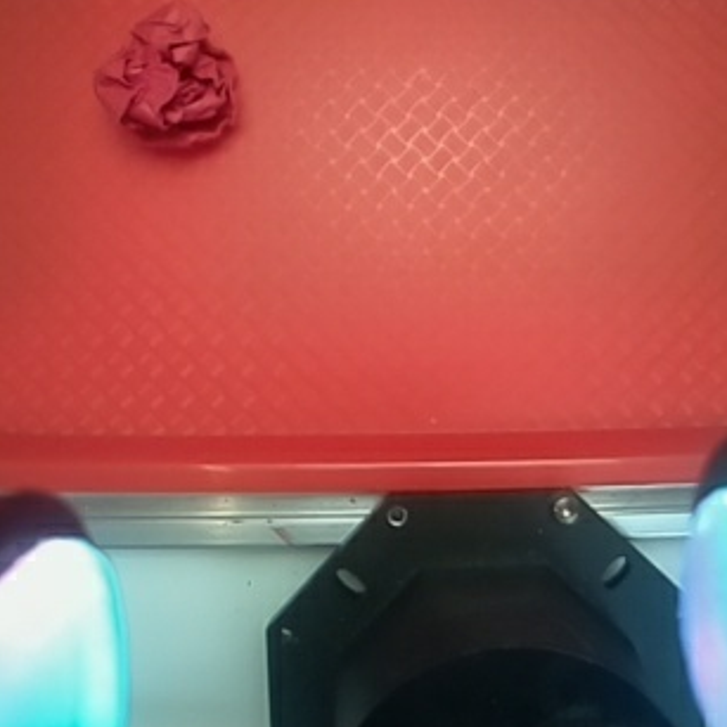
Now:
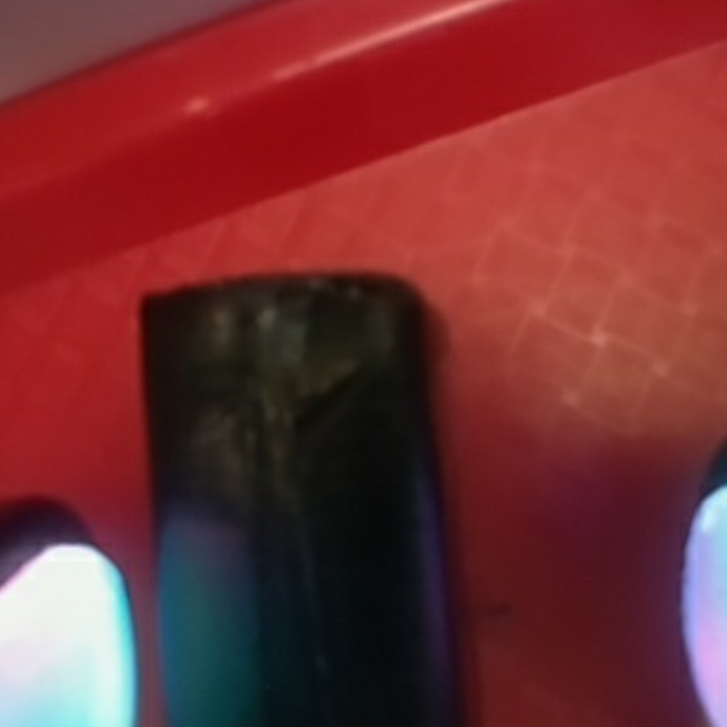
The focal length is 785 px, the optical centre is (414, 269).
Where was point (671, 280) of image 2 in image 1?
out of view
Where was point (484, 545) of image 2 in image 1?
out of view
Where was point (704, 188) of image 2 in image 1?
out of view
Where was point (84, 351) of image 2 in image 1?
out of view
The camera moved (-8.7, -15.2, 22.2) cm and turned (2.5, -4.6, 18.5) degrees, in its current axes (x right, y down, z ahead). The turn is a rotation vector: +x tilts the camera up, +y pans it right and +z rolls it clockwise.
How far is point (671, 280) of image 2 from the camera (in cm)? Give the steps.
Same point in image 1: out of view, so can't triangulate
Estimated depth: about 9.8 cm
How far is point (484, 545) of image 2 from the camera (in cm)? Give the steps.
Same point in image 1: out of view, so can't triangulate
Estimated depth: about 9.6 cm
